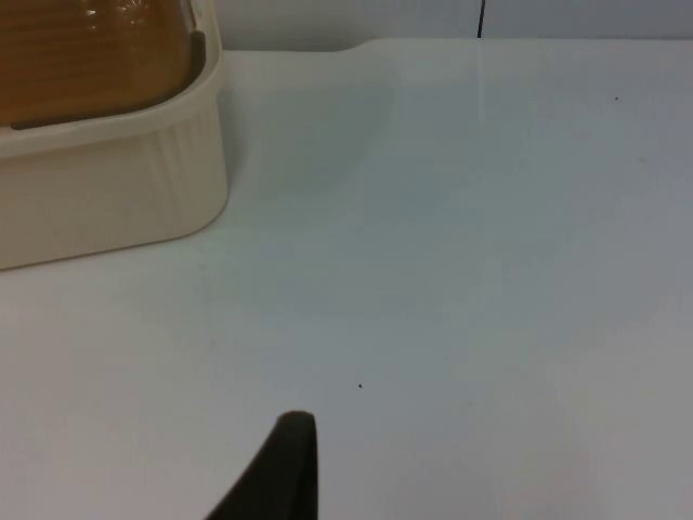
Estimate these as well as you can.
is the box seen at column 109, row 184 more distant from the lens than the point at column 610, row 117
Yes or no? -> no
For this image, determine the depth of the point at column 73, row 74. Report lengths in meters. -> roughly 0.418 m
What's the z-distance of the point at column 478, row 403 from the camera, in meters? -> roughly 0.424 m
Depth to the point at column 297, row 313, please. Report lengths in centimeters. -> roughly 47.7 cm
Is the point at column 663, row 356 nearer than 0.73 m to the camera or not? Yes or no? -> yes
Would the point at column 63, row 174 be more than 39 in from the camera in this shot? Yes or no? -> no
